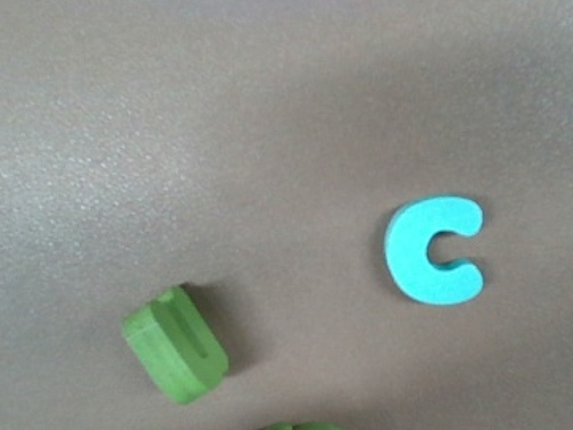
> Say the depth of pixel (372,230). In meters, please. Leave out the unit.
0.145
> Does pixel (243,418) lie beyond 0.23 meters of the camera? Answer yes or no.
no
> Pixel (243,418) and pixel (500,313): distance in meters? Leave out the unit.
0.069
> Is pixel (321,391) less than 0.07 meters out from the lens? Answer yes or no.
no
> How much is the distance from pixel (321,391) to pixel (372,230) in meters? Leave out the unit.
0.042
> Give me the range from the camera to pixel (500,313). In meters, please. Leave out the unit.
0.143
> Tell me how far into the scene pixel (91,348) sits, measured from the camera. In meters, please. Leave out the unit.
0.155
